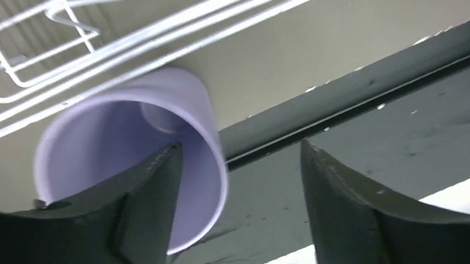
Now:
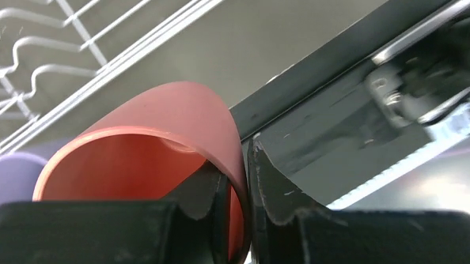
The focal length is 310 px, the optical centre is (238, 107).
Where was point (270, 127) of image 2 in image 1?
[398, 100]
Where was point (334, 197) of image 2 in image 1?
[441, 187]
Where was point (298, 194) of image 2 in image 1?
on the gripper
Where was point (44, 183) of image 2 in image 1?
moved
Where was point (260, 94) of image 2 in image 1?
[396, 57]
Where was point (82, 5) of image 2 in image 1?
out of view
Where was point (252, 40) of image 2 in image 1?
out of view
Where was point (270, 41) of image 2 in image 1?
out of view
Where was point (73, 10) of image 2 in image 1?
out of view
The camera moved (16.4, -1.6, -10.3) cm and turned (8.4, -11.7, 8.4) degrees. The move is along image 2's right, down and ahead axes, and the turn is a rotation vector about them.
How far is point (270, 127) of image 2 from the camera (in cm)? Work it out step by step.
Match in image 1: (398, 100)
Lens distortion: small
Corrected for the turn = (398, 100) rotated by (-8.4, 11.7, -8.4) degrees = (490, 116)
Shift in x = 490 − 270 = 220 px
Pixels from centre = 490 − 238 = 252 px
Depth = (focal length × move right − pixels from centre × move ahead) ÷ shift = (310 × 16.4 − 252 × (-10.3)) ÷ 220 = (5084 − (-2595.6)) ÷ 220 = 7679.6 ÷ 220 = 34.9 cm
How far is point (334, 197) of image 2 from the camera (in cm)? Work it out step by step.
Match in image 1: (441, 187)
Lens distortion: small
Corrected for the turn = (441, 187) rotated by (-8.4, 11.7, -8.4) degrees = (578, 214)
Shift in x = 578 − 334 = 244 px
Pixels from centre = 578 − 238 = 340 px
Depth = (focal length × move right − pixels from centre × move ahead) ÷ shift = (310 × 16.4 − 340 × (-10.3)) ÷ 244 = (5084 − (-3502)) ÷ 244 = 8586 ÷ 244 = 35.2 cm
